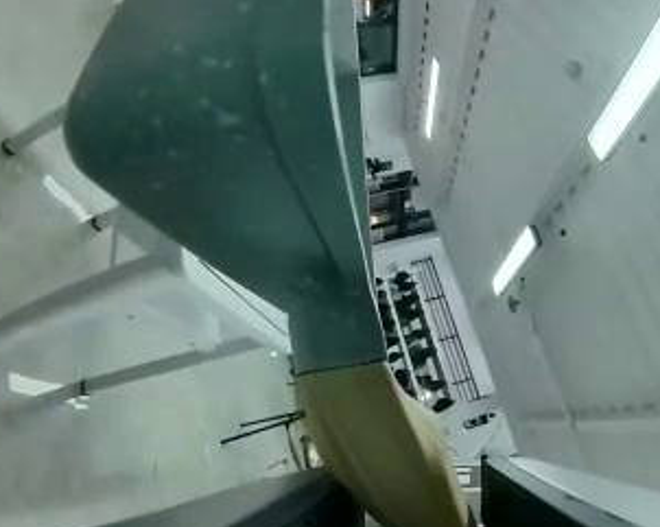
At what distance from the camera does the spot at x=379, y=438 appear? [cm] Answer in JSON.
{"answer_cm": 8.6}
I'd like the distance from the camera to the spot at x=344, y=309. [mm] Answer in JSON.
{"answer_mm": 97}
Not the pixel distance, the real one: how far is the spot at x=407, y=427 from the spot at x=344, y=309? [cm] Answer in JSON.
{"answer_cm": 3.9}
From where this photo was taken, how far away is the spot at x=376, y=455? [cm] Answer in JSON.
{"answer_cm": 8.5}
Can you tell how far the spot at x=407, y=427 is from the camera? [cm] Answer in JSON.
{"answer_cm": 8.4}
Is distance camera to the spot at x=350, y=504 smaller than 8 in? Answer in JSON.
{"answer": true}
